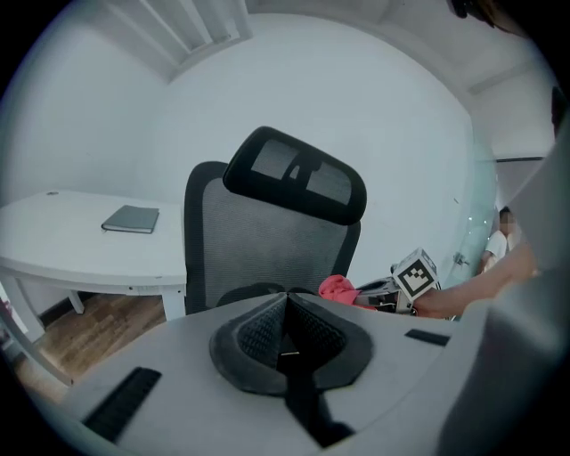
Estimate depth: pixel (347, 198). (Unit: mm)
Approximately 337 mm
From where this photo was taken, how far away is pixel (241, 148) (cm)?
Approximately 21.5 cm
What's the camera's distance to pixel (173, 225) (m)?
Approximately 0.369 m
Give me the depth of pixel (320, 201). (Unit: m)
Approximately 0.345 m
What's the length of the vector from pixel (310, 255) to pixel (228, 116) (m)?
Approximately 0.792 m
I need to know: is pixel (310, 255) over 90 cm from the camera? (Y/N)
N
